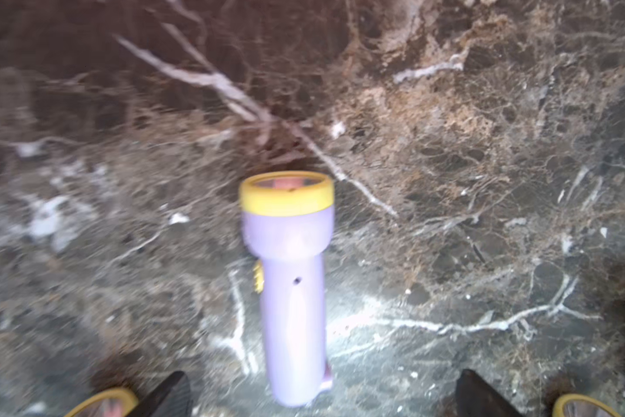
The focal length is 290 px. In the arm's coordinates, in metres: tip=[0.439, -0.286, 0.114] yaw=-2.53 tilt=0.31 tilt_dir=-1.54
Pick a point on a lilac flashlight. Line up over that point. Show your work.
Lilac flashlight: at (285, 199)
Spot straight below the gripper: (302, 304)
Offset right in the image ~ -0.007 m
Offset up in the image ~ 0.050 m
Image right, in the arm's axes = (cos(yaw), sin(yaw)) = (cos(-2.53), sin(-2.53)) = (-0.819, -0.574)
Image up, in the arm's axes = (-sin(yaw), cos(yaw)) = (0.574, -0.819)
Move = offset right * image right + offset up * image up = -0.007 * (-0.819, -0.574) + 0.050 * (0.574, -0.819) = (0.034, -0.037) m
Target = tip + move = (0.439, -0.286) + (0.034, -0.037) = (0.473, -0.323) m
Length of the move = sqrt(0.034**2 + (-0.037)**2) = 0.050 m
Lined up already (within 0.02 m)? 0.050 >= 0.02, so no
